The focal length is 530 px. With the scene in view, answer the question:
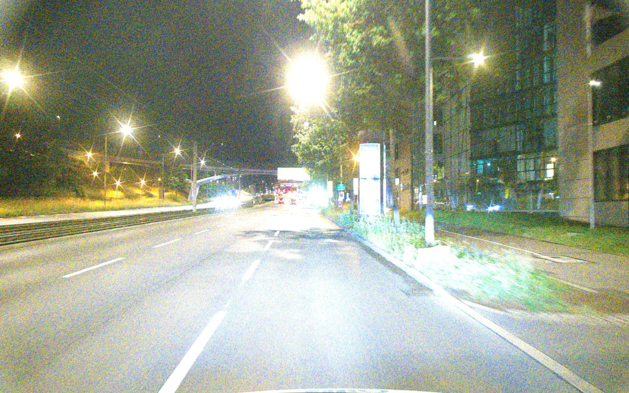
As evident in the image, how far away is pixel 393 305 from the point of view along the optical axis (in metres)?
7.58

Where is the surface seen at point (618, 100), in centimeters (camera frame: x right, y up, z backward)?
(1261, 375, -2231)

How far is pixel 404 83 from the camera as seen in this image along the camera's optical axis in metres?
18.8

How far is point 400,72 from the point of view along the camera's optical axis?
19.2 m

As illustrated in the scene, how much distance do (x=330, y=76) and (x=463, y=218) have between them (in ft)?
44.6

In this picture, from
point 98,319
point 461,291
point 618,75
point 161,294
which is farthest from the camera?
point 618,75

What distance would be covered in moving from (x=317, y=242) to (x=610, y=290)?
442 inches

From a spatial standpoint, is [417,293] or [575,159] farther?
[575,159]

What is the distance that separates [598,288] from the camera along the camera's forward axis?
853 centimetres

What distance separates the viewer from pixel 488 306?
24.4 feet

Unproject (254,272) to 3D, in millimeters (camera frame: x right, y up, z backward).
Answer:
(-1317, -1526, -10613)

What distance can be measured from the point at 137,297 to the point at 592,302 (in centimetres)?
653

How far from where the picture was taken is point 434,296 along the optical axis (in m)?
8.39

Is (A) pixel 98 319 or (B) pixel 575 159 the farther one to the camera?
(B) pixel 575 159

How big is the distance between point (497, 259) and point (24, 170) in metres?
73.2

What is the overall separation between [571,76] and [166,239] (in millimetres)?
20857

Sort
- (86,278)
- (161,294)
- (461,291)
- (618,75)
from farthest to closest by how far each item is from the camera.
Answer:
(618,75)
(86,278)
(461,291)
(161,294)

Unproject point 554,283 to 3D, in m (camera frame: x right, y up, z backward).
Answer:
(3.89, -1.42, -8.77)

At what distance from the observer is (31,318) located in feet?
20.7

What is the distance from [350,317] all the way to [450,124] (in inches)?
2577

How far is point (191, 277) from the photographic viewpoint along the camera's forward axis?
32.0ft

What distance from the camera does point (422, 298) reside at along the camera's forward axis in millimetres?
8115

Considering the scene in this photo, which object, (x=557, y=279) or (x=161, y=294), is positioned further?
(x=557, y=279)
